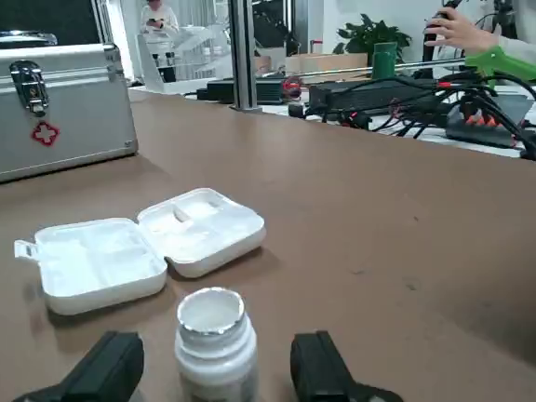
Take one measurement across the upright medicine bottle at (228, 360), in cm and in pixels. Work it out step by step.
Actual size ≈ 3.1 cm
Edge pixels: (177, 362), (257, 360)
Size in pixels = √((257 − 177)² + (362 − 360)²) = 80 px
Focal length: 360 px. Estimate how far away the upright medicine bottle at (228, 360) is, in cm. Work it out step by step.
Depth = focal length × actual size ÷ size in pixels = 360 × 3.1 ÷ 80 = 13.9 cm
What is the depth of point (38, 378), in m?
0.182
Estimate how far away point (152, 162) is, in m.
0.518
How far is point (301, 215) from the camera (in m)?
0.330
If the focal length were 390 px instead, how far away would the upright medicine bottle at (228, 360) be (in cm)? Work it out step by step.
Depth = focal length × actual size ÷ size in pixels = 390 × 3.1 ÷ 80 = 15.1 cm
